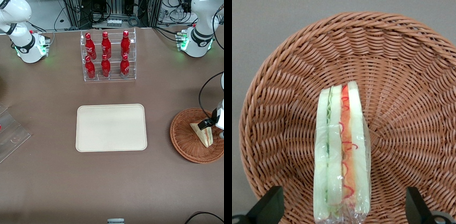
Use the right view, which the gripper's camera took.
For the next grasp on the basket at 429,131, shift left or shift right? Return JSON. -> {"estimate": "right"}
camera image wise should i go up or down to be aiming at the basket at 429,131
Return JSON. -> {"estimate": "up"}
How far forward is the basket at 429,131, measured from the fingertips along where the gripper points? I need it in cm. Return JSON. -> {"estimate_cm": 12.1}
